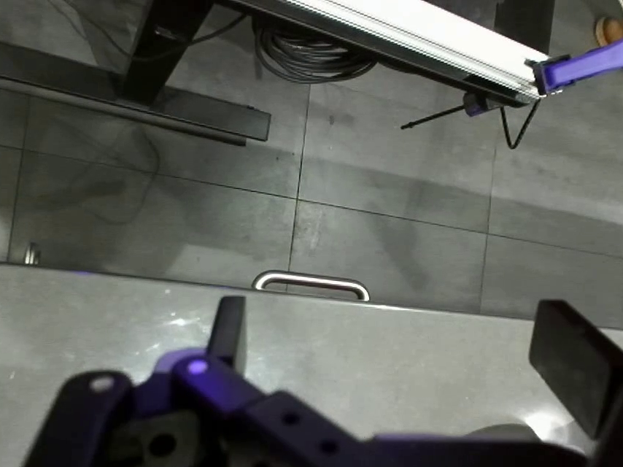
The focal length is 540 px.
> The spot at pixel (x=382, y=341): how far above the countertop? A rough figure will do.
0 centimetres
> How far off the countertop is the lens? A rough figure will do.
28 centimetres
